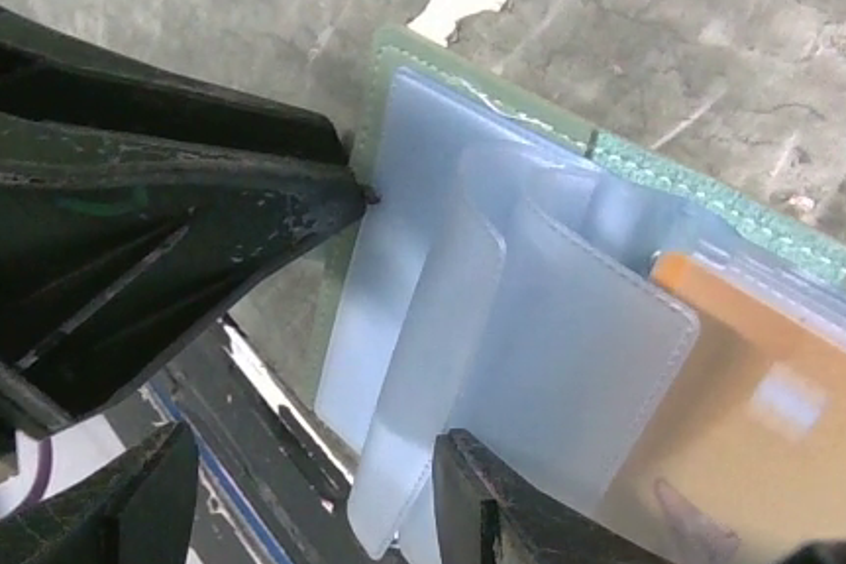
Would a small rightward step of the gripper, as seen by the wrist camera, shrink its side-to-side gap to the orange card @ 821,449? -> yes
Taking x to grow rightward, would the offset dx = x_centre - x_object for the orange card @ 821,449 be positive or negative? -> negative
